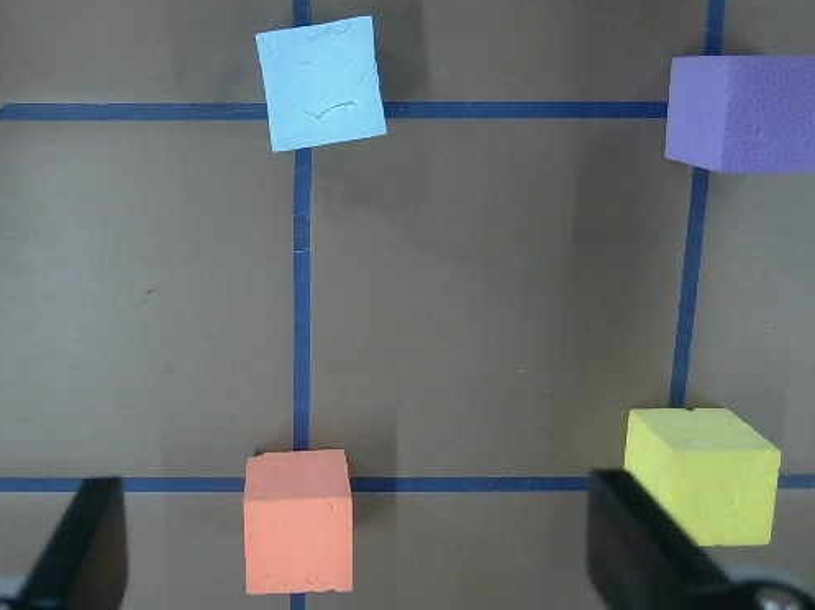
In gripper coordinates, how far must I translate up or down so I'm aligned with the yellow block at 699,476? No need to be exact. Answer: 11 centimetres down
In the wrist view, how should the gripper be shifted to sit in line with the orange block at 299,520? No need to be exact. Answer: 1 centimetre left; 14 centimetres down
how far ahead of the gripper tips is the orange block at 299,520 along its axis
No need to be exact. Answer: around 25 centimetres
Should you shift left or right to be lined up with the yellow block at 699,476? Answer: right
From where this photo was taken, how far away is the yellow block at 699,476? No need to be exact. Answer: around 42 centimetres
